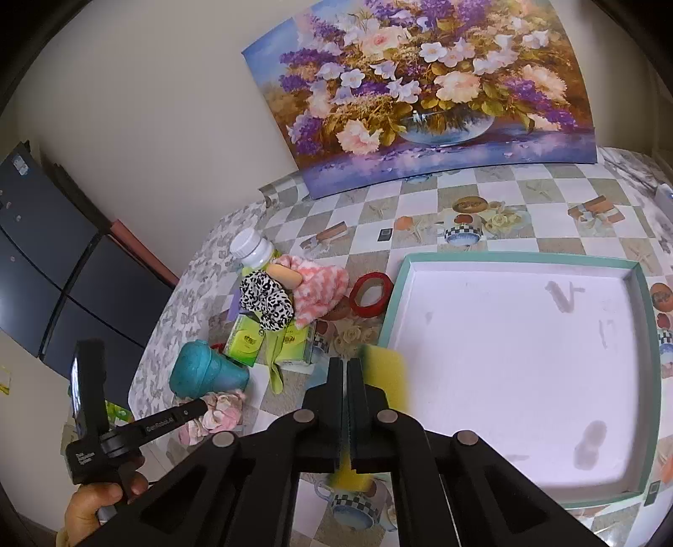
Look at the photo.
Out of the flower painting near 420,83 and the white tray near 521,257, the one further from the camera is the flower painting.
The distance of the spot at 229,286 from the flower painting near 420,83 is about 53.3 centimeters.
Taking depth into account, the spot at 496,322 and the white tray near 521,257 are 7.5 centimeters apart.
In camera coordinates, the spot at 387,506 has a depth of 17.5 centimeters.
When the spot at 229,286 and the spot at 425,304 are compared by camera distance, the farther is the spot at 229,286.
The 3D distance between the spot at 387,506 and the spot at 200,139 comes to 89.6 centimeters.
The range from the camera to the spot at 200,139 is 57.7 centimeters.
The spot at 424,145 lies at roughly 37.0 centimeters from the camera.
